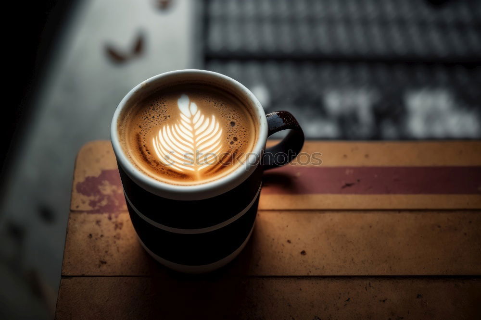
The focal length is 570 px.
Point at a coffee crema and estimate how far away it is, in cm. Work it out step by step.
Pixel: (188, 133)
Endpoints: (119, 136), (256, 130)
Apparent span = √((256 - 119)² + (136 - 130)²) = 137 px
Real span ≈ 8.0 cm
Depth = focal length · real span / apparent span = 570 · 8.0 / 137 = 33.3 cm
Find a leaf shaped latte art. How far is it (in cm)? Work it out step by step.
Pixel: (189, 140)
Endpoints: (178, 171), (200, 110)
Apparent span = √((200 - 178)² + (171 - 110)²) = 65 px
Real span ≈ 3.7 cm
Depth = focal length · real span / apparent span = 570 · 3.7 / 65 = 32.4 cm
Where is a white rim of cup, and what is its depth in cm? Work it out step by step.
Pixel: (202, 187)
Endpoints: (116, 155), (266, 137)
Apparent span = √((266 - 116)² + (155 - 137)²) = 151 px
Real span ≈ 7.8 cm
Depth = focal length · real span / apparent span = 570 · 7.8 / 151 = 29.4 cm
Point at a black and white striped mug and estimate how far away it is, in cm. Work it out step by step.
Pixel: (208, 203)
Endpoints: (162, 263), (250, 92)
Apparent span = √((250 - 162)² + (263 - 92)²) = 192 px
Real span ≈ 10.5 cm
Depth = focal length · real span / apparent span = 570 · 10.5 / 192 = 31.2 cm
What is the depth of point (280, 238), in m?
0.37
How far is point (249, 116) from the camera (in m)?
0.34
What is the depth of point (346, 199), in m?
0.39
